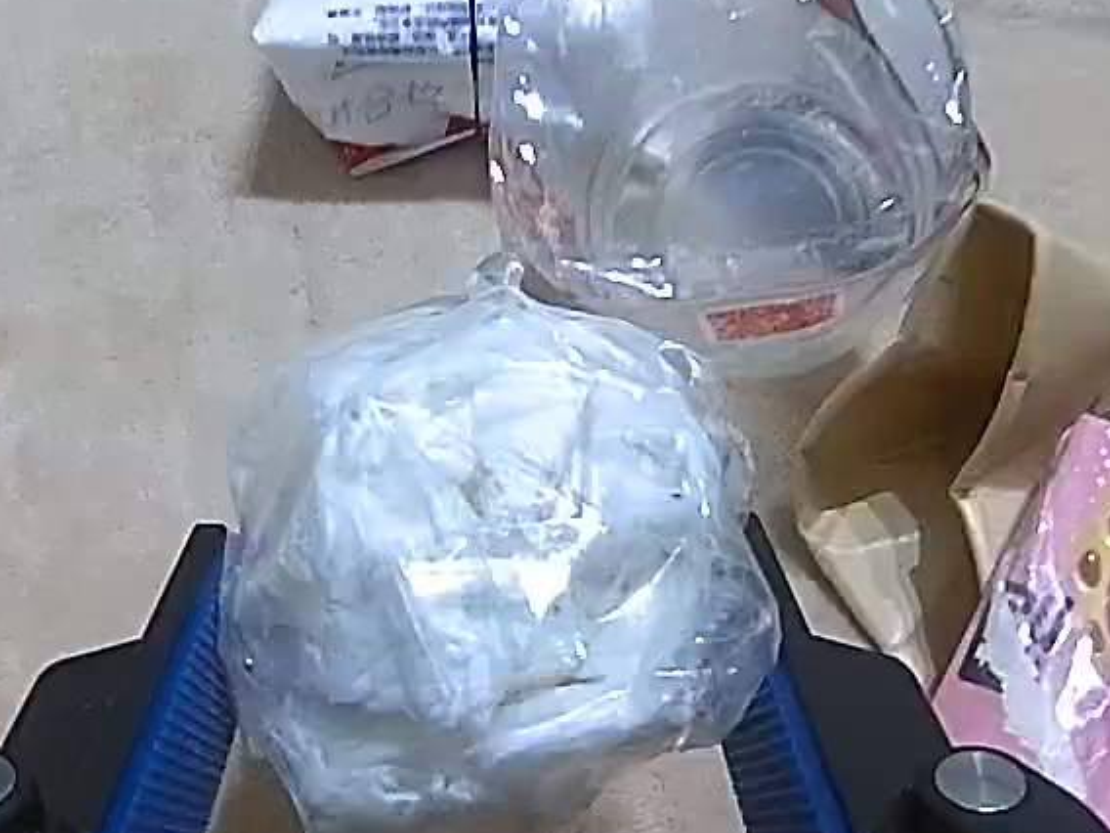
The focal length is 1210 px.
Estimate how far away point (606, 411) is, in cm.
9.1
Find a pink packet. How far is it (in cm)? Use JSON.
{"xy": [1089, 644], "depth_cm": 15.1}
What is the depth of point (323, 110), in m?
0.226
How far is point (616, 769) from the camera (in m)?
0.084
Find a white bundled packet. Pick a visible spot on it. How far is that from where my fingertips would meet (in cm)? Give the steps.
Where the fingertips would meet: at (481, 576), depth ≈ 13.1 cm
White bundled packet: at (493, 581), depth ≈ 8.3 cm
Ahead = object depth − fingertip depth = 8.3 − 13.1 = -4.8 cm
Right of the fingertips ≈ 0.1 cm
Down from the fingertips ≈ -1.2 cm
Straight-line distance = √(ahead² + right² + down²) = √((-4.8)² + 0.1² + (-1.2)²) = 4.9 cm
